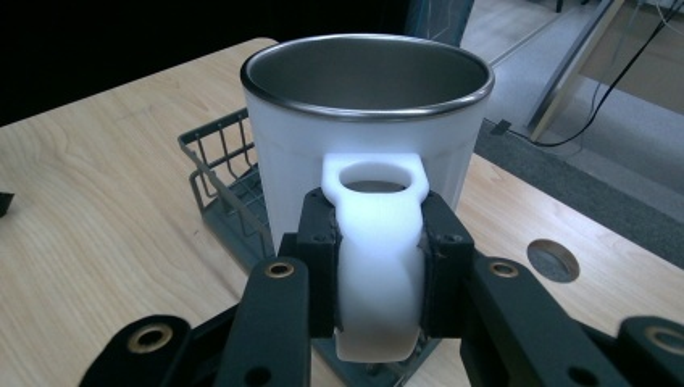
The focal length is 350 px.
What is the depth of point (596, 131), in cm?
158.7
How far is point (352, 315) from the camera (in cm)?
7.8
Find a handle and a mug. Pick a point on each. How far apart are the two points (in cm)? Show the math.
Handle: at (373, 184), depth ~ 9.8 cm
Mug: at (371, 141), depth ~ 9.1 cm
Gap across the image ~ 1.1 cm
Depth gap = 9.8 - 9.1 = 0.7 cm
Distance = sqrt(gap across the image**2 + depth gap**2) = sqrt(1.1**2 + 0.7**2) = 1.3 cm
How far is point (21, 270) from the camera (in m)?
0.297
